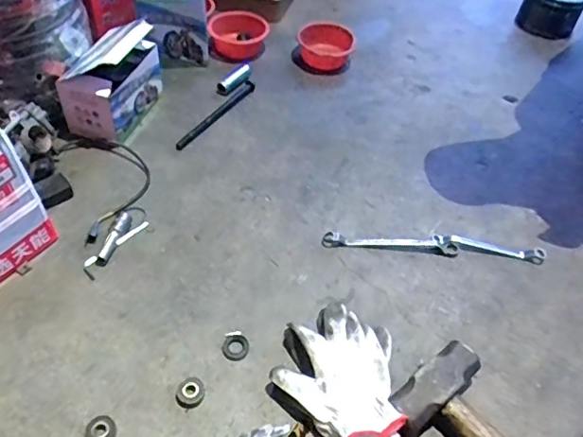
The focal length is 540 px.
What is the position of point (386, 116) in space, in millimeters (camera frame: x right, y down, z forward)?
(180, -193, 1015)

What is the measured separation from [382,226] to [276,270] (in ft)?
0.607

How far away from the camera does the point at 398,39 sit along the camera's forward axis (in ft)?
3.902

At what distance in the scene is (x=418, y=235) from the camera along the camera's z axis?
0.802 meters

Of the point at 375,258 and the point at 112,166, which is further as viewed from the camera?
the point at 112,166

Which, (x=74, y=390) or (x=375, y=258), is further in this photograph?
(x=375, y=258)

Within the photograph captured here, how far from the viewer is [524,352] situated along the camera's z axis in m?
0.688

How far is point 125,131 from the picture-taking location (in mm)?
900

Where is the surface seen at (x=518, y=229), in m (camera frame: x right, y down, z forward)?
(0.358, 0.017, 0.846)

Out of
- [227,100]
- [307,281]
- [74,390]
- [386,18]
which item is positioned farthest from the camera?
[386,18]

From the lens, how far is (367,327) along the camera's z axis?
66.2 cm

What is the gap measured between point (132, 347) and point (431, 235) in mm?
447

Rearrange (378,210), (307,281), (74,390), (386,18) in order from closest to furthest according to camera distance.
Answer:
1. (74,390)
2. (307,281)
3. (378,210)
4. (386,18)

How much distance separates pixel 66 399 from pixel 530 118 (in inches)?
37.26

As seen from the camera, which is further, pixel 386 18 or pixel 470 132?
pixel 386 18

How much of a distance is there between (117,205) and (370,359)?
44.0cm

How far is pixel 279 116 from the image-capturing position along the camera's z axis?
968 millimetres

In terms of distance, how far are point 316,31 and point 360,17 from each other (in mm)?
167

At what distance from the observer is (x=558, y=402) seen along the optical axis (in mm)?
651

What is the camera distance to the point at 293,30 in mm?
1150

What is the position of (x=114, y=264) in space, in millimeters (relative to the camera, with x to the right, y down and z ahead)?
(-238, 62, 721)

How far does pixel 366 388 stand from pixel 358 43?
0.779 metres

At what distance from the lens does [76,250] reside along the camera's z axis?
73.6 cm
